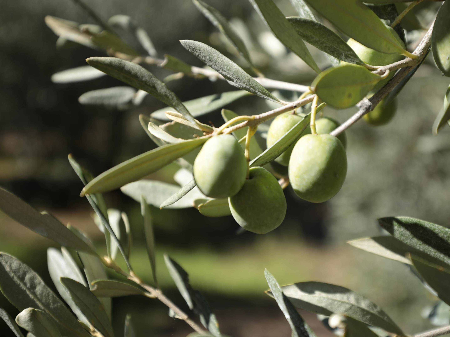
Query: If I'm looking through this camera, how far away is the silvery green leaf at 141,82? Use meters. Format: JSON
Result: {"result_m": 0.14}
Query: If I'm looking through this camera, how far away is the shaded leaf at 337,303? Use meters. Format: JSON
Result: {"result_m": 0.17}
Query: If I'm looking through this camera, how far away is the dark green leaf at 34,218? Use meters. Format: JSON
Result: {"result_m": 0.16}
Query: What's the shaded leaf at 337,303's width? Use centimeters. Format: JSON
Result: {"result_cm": 1}
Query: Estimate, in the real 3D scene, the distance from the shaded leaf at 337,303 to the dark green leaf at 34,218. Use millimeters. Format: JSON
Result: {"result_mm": 115}
